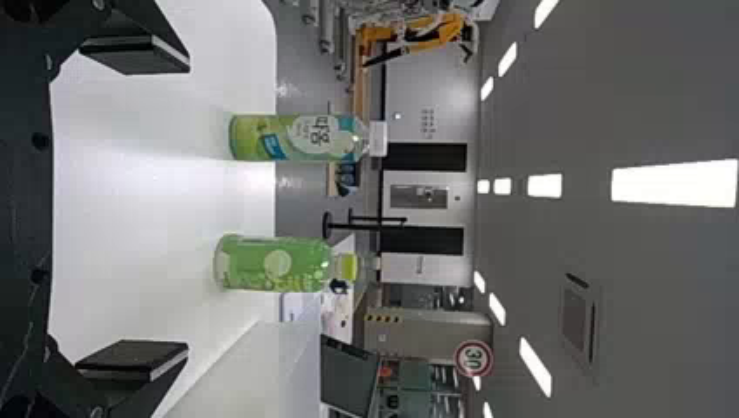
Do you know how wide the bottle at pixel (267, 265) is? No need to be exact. 6 centimetres.
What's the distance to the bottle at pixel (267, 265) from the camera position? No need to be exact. 41 centimetres.
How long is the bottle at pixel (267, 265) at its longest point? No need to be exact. 16 centimetres.
